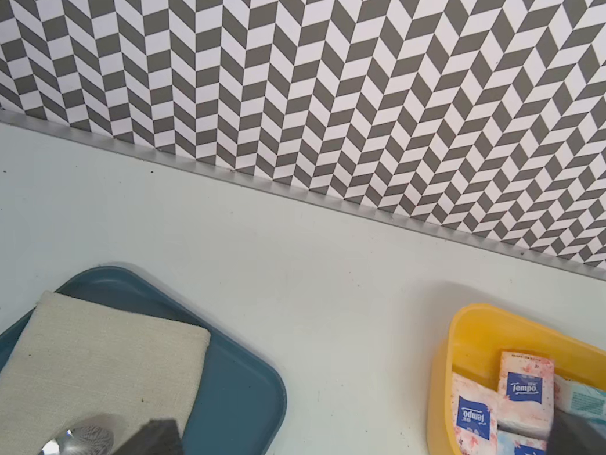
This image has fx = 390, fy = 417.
Q: Tell me whether the jaws would still fall short of the blue tray near <251, 394> once pushed 38 centimeters along their axis.
A: no
Q: Tell me the sideways distance I'd have to cover to line up with the beige cloth near <105, 364>.
A: left 19.3 centimeters
Q: Which way is the blue tray near <251, 394>, left or right of the gripper jaws?
A: left
Q: How far does the hand need to go straight ahead to be even with the beige cloth near <105, 364>?
A: around 16.6 centimeters
